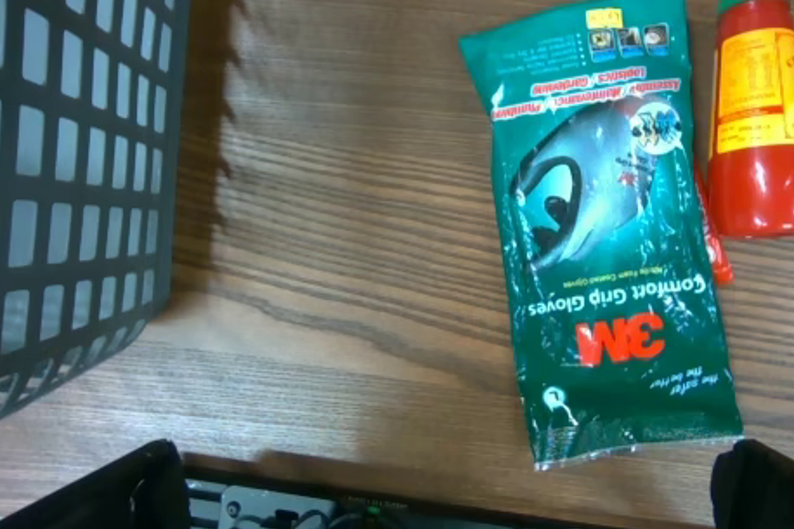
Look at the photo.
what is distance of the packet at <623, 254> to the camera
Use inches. Roughly 14.2in from the viewpoint.
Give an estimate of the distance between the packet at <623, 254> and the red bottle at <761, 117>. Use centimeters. They're about 11.1cm apart.
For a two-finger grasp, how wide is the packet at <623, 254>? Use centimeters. Looks like 12.7cm.
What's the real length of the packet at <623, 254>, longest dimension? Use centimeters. Maybe 28.6cm.
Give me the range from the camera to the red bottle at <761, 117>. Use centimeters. About 32.3cm from the camera.
